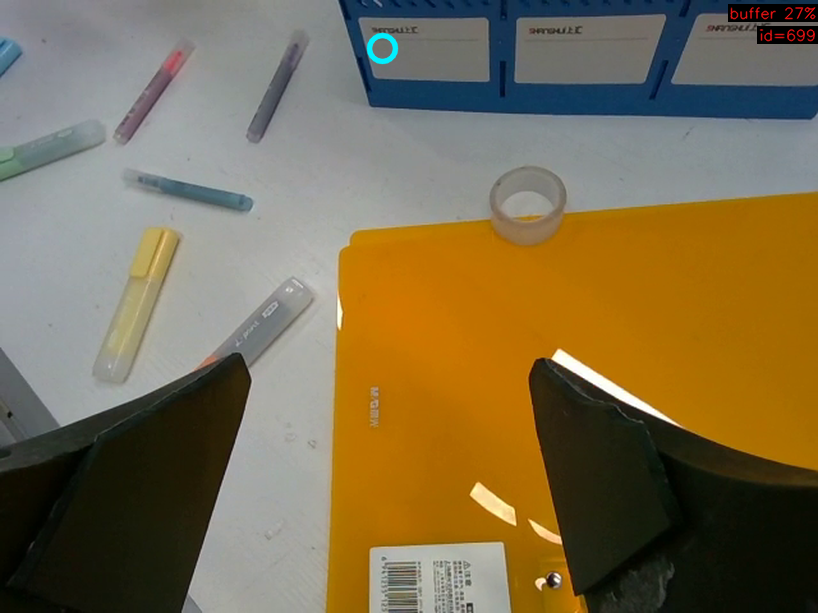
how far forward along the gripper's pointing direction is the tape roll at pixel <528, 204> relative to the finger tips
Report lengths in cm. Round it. ~20cm
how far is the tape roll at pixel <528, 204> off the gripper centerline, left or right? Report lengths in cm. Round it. Right: 9cm
